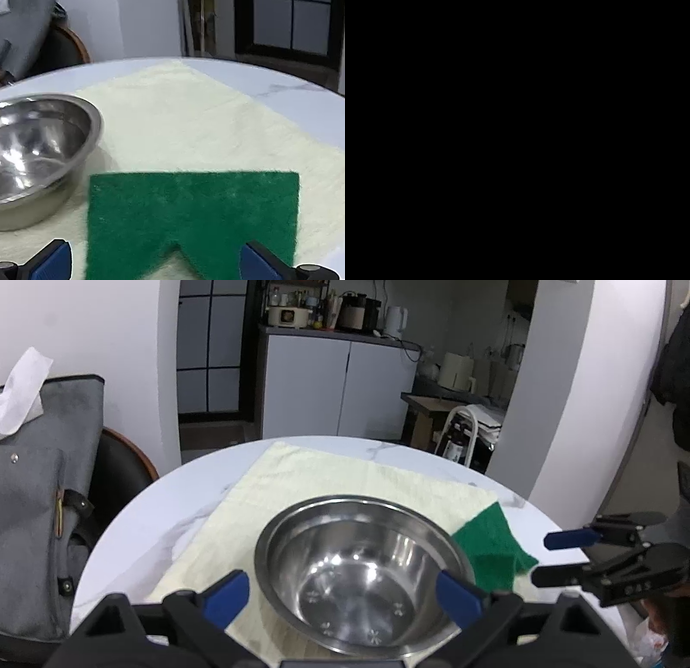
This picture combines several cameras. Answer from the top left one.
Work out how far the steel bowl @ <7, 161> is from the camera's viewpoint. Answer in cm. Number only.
30.2

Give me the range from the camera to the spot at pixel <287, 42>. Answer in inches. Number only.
92.7

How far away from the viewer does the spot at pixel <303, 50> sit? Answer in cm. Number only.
232.1

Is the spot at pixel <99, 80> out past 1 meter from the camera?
No

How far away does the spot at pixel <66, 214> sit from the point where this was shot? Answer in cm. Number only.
26.5

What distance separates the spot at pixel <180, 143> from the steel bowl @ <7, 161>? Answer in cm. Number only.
15.4

